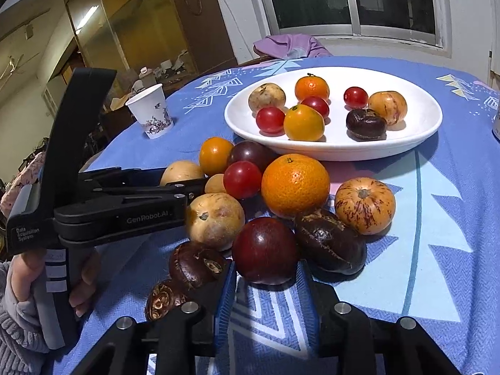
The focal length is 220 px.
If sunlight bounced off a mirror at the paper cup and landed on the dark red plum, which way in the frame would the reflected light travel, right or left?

right

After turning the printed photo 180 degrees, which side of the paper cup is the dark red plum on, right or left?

left

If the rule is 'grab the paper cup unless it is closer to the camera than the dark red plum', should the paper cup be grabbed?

yes

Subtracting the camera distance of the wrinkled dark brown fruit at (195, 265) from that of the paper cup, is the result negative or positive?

positive

